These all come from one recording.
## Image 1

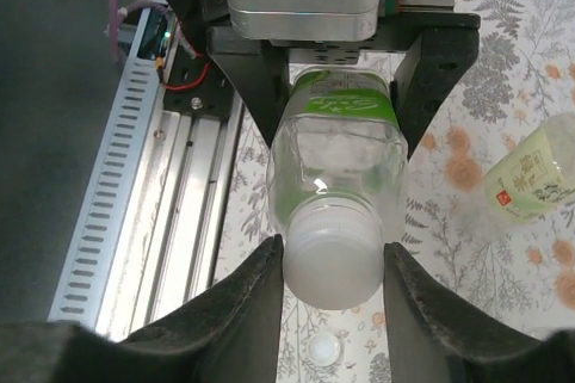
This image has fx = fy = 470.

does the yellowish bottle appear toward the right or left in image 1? Right
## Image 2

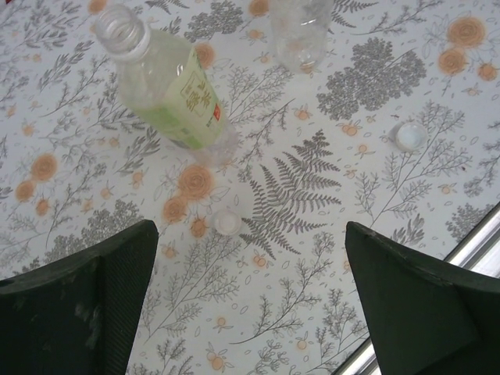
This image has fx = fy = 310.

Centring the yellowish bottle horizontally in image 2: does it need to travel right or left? Right
